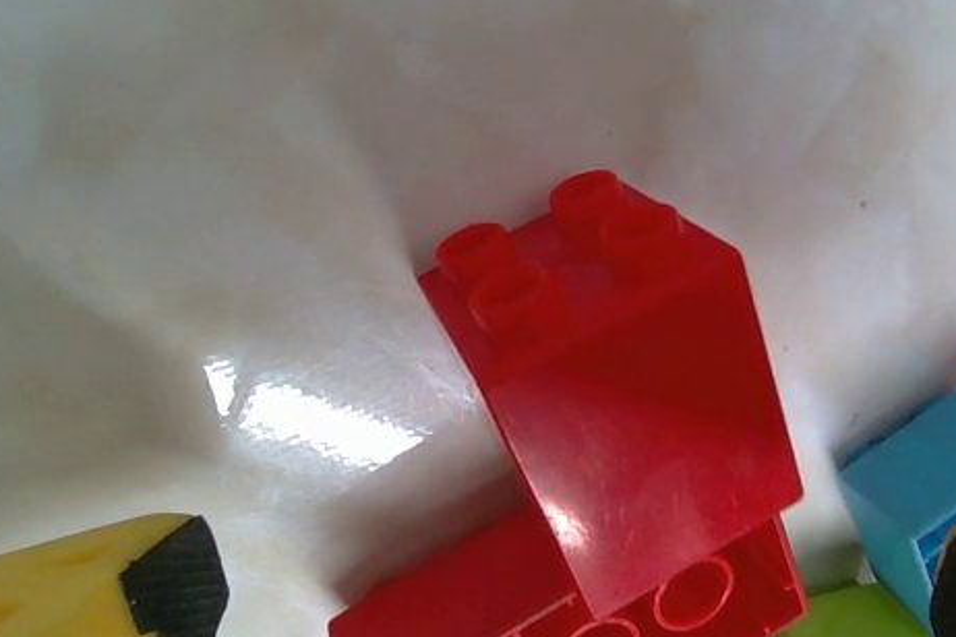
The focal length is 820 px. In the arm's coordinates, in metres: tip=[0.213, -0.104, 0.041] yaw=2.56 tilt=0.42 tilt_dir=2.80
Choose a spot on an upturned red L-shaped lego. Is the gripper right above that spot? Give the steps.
Upturned red L-shaped lego: at (601, 464)
Spot straight below the gripper: (574, 560)
Offset right in the picture ≈ 0.002 m
Offset up in the picture ≈ 0.013 m
Picture right, in the arm's axes = (cos(yaw), sin(yaw)) = (cos(2.56), sin(2.56)) = (-0.836, 0.549)
Picture up, in the arm's axes = (-sin(yaw), cos(yaw)) = (-0.549, -0.836)
Move = offset right × picture right + offset up × picture up = 0.002 × (-0.836, 0.549) + 0.013 × (-0.549, -0.836) = (-0.009, -0.010) m
Goal = tip + move = (0.213, -0.104) + (-0.009, -0.010) = (0.204, -0.114) m
Length of the move = √((-0.009)² + (-0.010)²) = 0.013 m
Lined up (within 0.02 m)? 0.013 < 0.02, so yes
